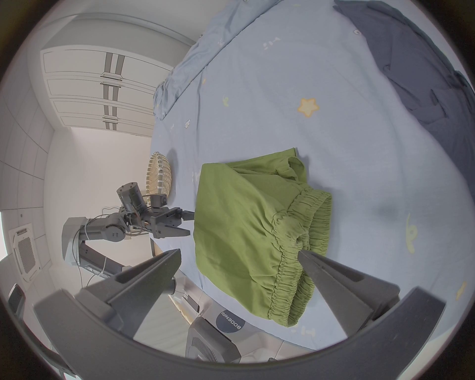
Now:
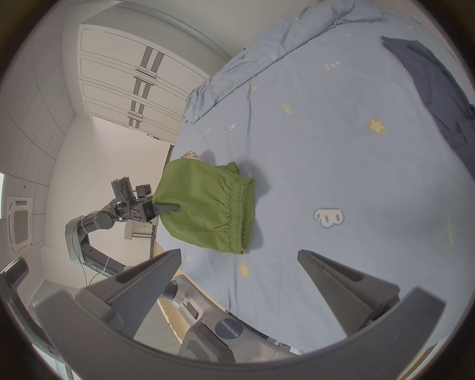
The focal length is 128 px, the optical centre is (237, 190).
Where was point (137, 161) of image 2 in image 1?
[122, 162]
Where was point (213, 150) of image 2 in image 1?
[175, 148]
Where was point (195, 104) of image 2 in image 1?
[161, 100]
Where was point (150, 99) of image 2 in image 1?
[121, 100]
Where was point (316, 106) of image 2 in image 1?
[248, 94]
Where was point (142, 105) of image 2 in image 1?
[114, 107]
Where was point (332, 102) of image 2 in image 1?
[263, 86]
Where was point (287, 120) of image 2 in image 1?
[224, 113]
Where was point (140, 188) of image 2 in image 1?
moved
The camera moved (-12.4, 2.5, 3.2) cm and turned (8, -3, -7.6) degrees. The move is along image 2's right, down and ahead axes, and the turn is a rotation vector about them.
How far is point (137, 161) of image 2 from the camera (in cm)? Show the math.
Same point in image 1: (122, 162)
Lens distortion: too large to triangulate
Depth ≈ 263.5 cm
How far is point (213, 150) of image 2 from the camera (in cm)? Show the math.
Same point in image 1: (175, 148)
Lens distortion: too large to triangulate
Depth ≈ 53.7 cm
